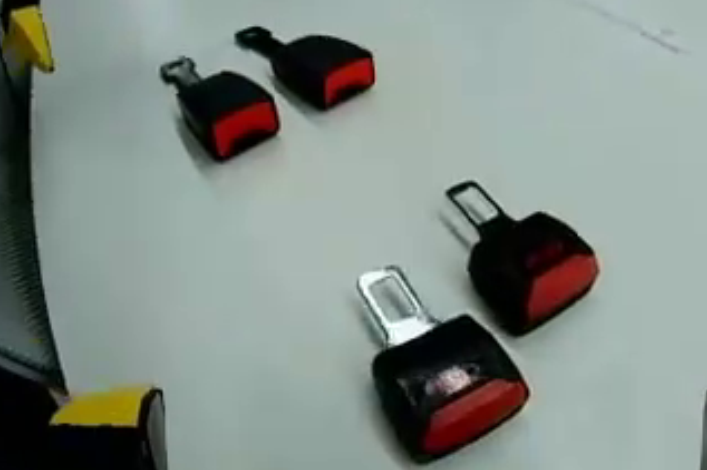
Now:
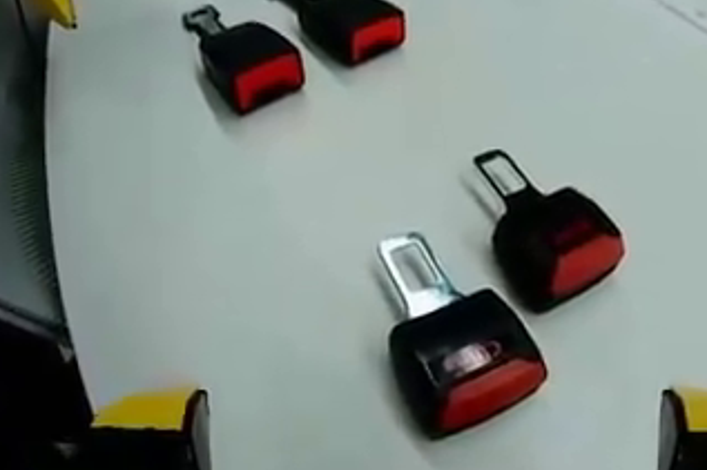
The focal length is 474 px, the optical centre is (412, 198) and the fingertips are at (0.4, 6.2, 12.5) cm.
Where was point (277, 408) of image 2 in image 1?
[266, 436]
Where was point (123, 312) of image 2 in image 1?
[113, 353]
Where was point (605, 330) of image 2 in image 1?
[586, 347]
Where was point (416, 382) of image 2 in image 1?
[400, 408]
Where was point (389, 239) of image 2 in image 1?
[367, 273]
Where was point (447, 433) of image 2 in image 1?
[433, 456]
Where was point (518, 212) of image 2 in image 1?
[492, 239]
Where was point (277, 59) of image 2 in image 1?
[252, 106]
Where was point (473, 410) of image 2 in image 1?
[458, 433]
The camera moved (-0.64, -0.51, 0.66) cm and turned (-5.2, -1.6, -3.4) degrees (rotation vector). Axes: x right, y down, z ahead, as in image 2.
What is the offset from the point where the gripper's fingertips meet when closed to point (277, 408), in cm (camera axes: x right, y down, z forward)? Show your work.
Same point in image 1: (266, 436)
Lens distortion: too large to triangulate
Depth ≈ 17.2 cm
Right of the camera ≈ -5.4 cm
Down from the camera ≈ 8.5 cm
Offset = (right, down, depth) − fingertips = (-5.4, 8.5, 17.2) − (0.4, 6.2, 12.5) = (-5.8, 2.3, 4.7) cm
Would closing now pinch that exact spot? no
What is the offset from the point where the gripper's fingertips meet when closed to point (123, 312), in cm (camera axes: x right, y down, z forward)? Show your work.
Same point in image 1: (113, 353)
Lens distortion: too large to triangulate
Depth ≈ 18.9 cm
Right of the camera ≈ -13.6 cm
Down from the camera ≈ 5.4 cm
Offset = (right, down, depth) − fingertips = (-13.6, 5.4, 18.9) − (0.4, 6.2, 12.5) = (-14.0, -0.8, 6.4) cm
Would closing now pinch that exact spot? no
